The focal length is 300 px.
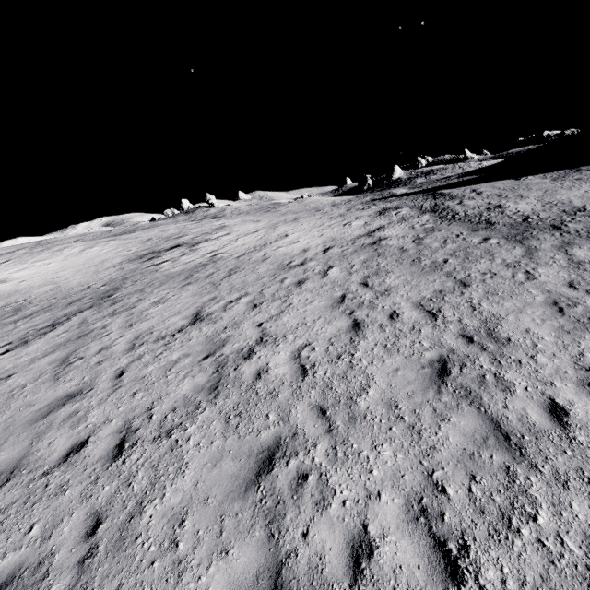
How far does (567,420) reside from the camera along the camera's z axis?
4.96m

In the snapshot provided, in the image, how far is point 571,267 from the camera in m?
9.45

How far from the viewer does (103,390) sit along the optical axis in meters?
7.67

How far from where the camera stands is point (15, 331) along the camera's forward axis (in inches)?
470

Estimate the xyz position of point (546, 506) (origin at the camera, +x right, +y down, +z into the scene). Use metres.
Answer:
(3.36, 2.83, 3.95)

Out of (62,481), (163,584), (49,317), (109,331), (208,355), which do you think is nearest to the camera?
(163,584)

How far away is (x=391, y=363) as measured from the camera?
688 cm

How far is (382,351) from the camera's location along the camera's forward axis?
7316 mm

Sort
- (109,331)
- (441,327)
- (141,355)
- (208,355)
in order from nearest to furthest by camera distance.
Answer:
(441,327), (208,355), (141,355), (109,331)

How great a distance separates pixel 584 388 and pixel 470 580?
13.8 ft

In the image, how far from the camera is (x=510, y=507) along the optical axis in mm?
4004

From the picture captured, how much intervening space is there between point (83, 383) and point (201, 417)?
415cm

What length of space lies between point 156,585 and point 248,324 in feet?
20.8

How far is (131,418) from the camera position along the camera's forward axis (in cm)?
664

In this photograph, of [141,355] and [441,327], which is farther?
[141,355]

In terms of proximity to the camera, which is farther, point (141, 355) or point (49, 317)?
point (49, 317)

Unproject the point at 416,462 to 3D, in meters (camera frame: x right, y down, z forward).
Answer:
(1.95, 2.69, 4.75)

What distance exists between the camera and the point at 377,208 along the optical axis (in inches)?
924

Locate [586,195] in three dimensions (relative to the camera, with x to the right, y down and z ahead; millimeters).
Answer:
(15817, -5372, 15992)

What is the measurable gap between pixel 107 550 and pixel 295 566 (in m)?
2.81

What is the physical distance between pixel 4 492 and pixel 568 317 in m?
12.7

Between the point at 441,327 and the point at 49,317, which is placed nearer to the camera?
the point at 441,327

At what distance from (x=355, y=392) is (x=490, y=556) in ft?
10.2
